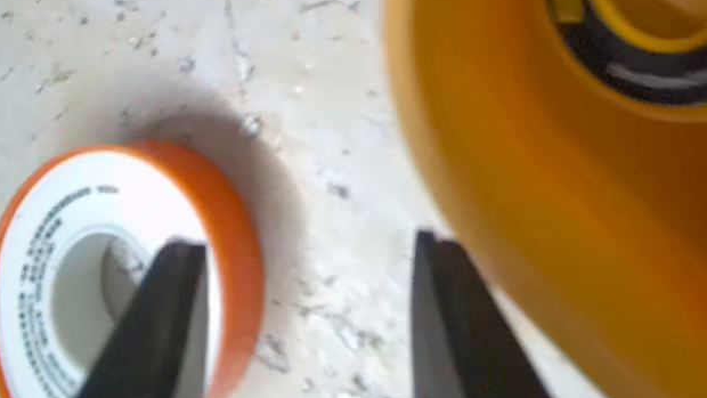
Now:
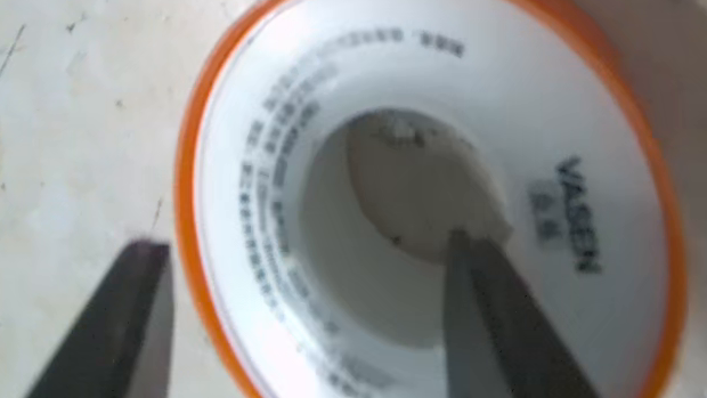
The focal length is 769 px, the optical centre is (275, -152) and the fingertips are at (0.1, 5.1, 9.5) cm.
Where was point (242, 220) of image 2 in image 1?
[21, 330]
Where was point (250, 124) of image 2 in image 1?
[21, 268]
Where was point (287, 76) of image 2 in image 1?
[37, 232]
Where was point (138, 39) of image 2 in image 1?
out of view
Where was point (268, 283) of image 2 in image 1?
[37, 365]
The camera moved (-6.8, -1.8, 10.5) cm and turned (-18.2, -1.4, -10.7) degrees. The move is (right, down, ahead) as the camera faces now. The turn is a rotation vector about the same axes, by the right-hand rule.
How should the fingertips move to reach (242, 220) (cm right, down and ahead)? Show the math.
In image 1: (21, 330)
Lens distortion: small, but non-square pixels can throw off triangulation
Depth by eye ≈ 11.0 cm
Right of the camera ≈ -0.5 cm
Down from the camera ≈ 5.0 cm
Offset = (right, down, depth) - fingertips = (-0.5, 5.0, 11.0) - (0.1, 5.1, 9.5) = (-0.6, -0.1, 1.5) cm
Between the fingers? maybe
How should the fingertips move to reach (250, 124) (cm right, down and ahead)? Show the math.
In image 1: (21, 268)
Lens distortion: small
Without the rotation = (21, 268) rotated by (18.2, 1.4, 10.7) degrees = (21, -56)
Parallax in x = 21 - 250 = -229 px
Pixels from centre = 21 - 275 = -254 px
Depth = (focal length × move right - pixels from centre × move ahead) / parallax = (769 × (-6.8) - (-254) × 10.5) / (-229) = (-5229.2 - (-2667)) / (-229) = -2562.2 / (-229) = 11.2 cm
Right of the camera ≈ -0.4 cm
Down from the camera ≈ 3.8 cm
Offset = (right, down, depth) - fingertips = (-0.4, 3.8, 11.2) - (0.1, 5.1, 9.5) = (-0.5, -1.3, 1.7) cm
Between the fingers? no
